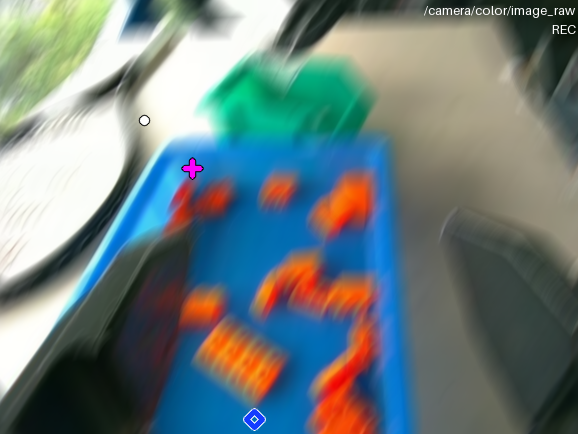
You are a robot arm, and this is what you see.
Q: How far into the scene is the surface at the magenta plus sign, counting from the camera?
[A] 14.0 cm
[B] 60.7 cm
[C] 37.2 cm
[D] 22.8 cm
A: [C] 37.2 cm
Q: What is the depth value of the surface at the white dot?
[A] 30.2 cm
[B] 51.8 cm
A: [B] 51.8 cm
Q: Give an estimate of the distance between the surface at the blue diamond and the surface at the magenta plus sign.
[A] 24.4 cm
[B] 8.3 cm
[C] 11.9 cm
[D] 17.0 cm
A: [A] 24.4 cm
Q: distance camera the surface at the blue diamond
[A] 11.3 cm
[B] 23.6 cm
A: [B] 23.6 cm
